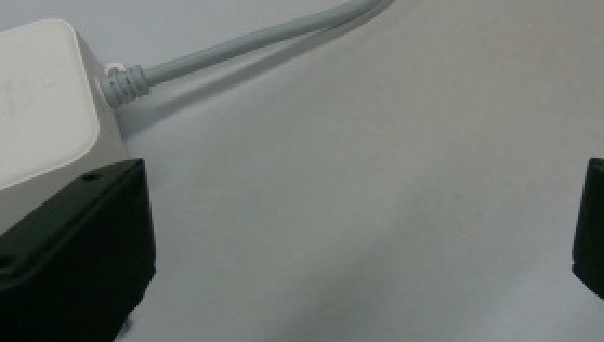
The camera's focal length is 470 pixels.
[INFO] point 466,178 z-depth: 18cm.
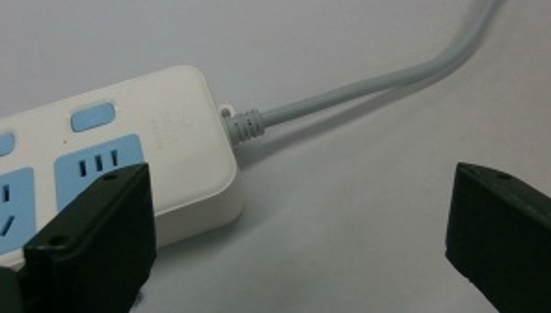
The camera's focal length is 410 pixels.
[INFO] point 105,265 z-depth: 7cm.
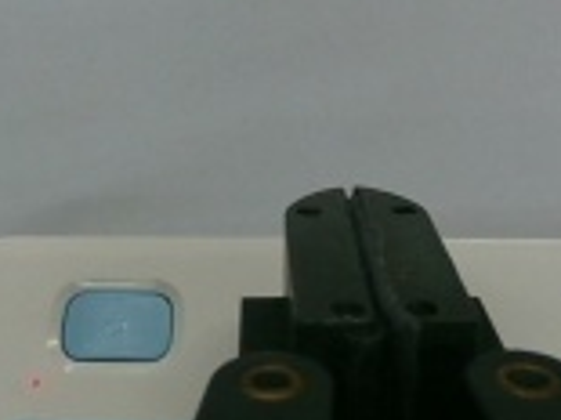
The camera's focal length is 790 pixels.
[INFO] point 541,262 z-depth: 13cm.
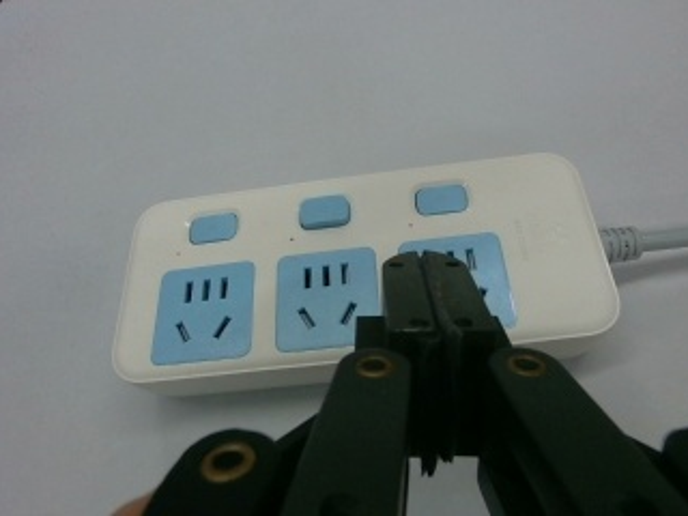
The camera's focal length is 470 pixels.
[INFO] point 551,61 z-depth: 22cm.
